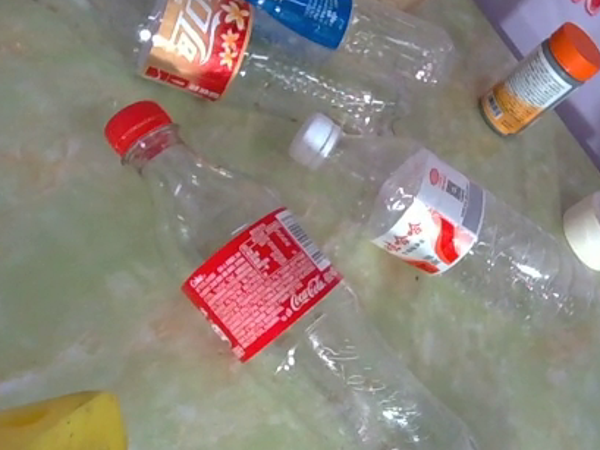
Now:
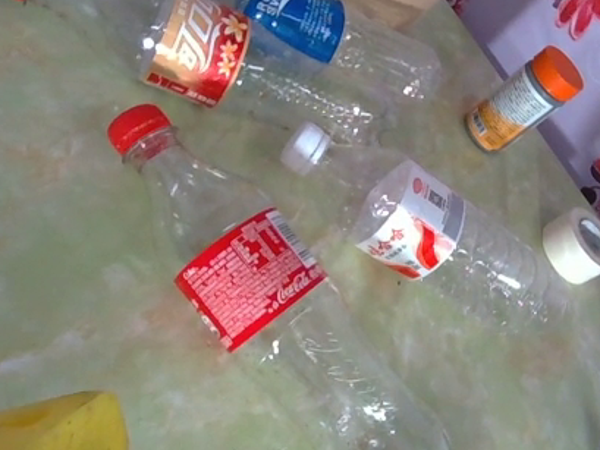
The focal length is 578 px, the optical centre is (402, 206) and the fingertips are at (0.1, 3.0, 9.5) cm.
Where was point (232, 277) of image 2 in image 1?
[242, 284]
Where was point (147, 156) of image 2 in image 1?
[147, 156]
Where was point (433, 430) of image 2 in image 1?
[459, 437]
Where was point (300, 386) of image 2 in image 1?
[317, 395]
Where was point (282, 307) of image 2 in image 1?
[296, 314]
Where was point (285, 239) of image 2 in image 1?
[297, 241]
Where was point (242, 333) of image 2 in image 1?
[255, 343]
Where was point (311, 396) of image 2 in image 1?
[329, 405]
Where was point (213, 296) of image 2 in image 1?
[222, 305]
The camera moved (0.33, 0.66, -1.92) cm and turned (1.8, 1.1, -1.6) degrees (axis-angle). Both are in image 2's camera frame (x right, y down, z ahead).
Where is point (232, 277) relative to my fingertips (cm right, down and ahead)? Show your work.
In image 1: (242, 284)
Lens distortion: small
Without the rotation = (242, 284) rotated by (-1.8, -1.1, 1.6) degrees = (227, 298)
Disparity in y = 298 - 277 = 21 px
Pixels from centre = 298 - 206 = 92 px
Depth = (focal length × move down - pixels from centre × move ahead) / disparity = (578 × 0.66 - 92 × (-1.92)) / 21 = (381.48 - (-176.64)) / 21 = 558.12 / 21 = 26.6 cm
Right of the camera = (x - centre x) × depth / focal length = (232 - 402) × 26.6 / 578 = -7.8 cm
Down from the camera = (y - centre y) × depth / focal length = (277 - 206) × 26.6 / 578 = 3.3 cm
Offset = (right, down, depth) - fingertips = (-7.8, 3.3, 26.6) - (0.1, 3.0, 9.5) = (-7.9, 0.3, 17.1) cm
Between the fingers? no
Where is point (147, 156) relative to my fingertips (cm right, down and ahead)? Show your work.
In image 1: (147, 156)
Lens distortion: small
Without the rotation = (147, 156) rotated by (-1.8, -1.1, 1.6) degrees = (136, 167)
Disparity in x = 136 - 147 = -11 px
Pixels from centre = 136 - 402 = -266 px
Depth = (focal length × move right - pixels from centre × move ahead) / disparity = (578 × 0.33 - (-266) × (-1.92)) / (-11) = (190.74 - 510.72) / (-11) = -319.98 / (-11) = 29.1 cm
Right of the camera = (x - centre x) × depth / focal length = (147 - 402) × 29.1 / 578 = -12.8 cm
Down from the camera = (y - centre y) × depth / focal length = (156 - 206) × 29.1 / 578 = -2.5 cm
Offset = (right, down, depth) - fingertips = (-12.8, -2.5, 29.1) - (0.1, 3.0, 9.5) = (-12.9, -5.5, 19.6) cm
Between the fingers? no
